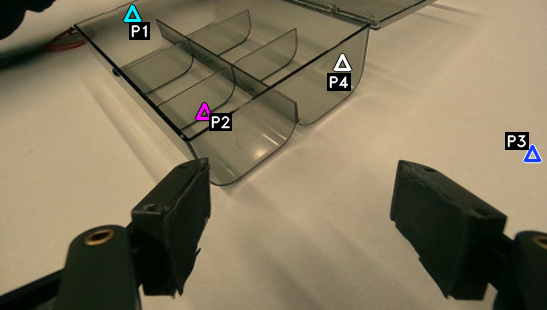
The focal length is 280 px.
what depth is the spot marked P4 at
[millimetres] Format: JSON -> {"value_mm": 159}
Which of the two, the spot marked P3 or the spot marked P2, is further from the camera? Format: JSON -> {"value": "spot marked P2"}
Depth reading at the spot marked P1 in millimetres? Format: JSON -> {"value_mm": 231}
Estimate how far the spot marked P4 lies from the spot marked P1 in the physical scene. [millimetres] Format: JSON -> {"value_mm": 184}
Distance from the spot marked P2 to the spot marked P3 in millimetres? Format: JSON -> {"value_mm": 191}
